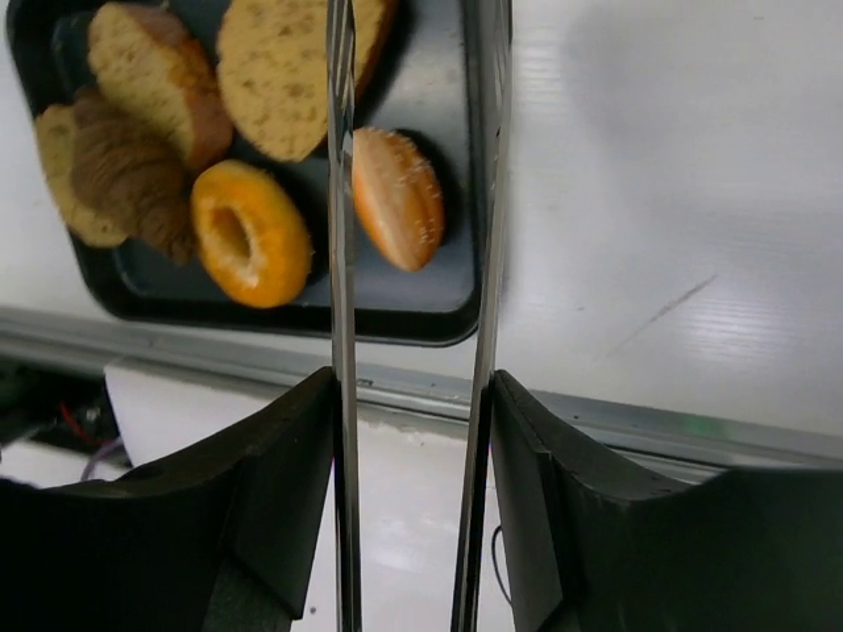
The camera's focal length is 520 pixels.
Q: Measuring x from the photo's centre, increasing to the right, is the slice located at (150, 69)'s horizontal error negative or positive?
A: Negative.
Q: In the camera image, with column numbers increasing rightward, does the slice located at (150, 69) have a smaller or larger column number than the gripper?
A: Smaller.
